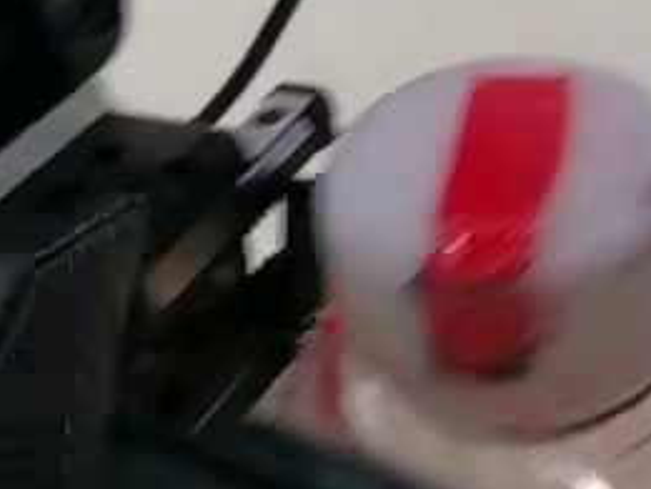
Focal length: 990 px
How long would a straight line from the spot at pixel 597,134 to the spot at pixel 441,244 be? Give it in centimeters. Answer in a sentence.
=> distance from the spot at pixel 597,134 to the spot at pixel 441,244 is roughly 2.0 centimetres
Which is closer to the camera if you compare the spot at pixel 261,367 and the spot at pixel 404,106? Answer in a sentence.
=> In this photo, of the spot at pixel 261,367 and the spot at pixel 404,106, the one closer to the camera is the spot at pixel 404,106.
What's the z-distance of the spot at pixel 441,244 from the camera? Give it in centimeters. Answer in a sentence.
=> Relative to the camera, the spot at pixel 441,244 sits at a depth of 8.5 centimetres.
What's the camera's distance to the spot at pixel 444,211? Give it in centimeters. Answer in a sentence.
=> Seen from the camera, the spot at pixel 444,211 lies at a depth of 8.7 centimetres.
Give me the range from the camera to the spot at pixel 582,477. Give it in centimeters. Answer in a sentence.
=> Seen from the camera, the spot at pixel 582,477 lies at a depth of 9.9 centimetres.
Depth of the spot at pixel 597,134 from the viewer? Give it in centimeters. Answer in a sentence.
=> The distance from the camera to the spot at pixel 597,134 is 9.2 centimetres.
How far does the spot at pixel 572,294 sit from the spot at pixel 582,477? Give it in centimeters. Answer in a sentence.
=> The 3D distance between the spot at pixel 582,477 and the spot at pixel 572,294 comes to 2.4 centimetres.
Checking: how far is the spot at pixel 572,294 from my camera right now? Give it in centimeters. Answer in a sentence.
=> The camera is separated from the spot at pixel 572,294 by 8.5 centimetres.
